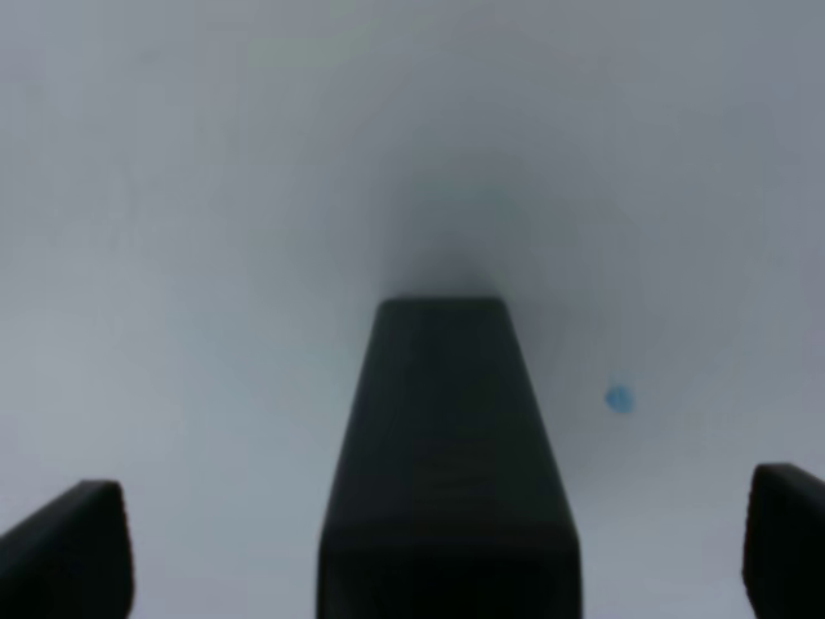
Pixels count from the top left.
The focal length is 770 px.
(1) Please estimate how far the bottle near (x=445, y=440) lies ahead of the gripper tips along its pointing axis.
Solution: 0.6 centimetres
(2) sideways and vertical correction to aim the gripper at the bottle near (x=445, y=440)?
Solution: Right by 0.1 centimetres; up by 1.0 centimetres
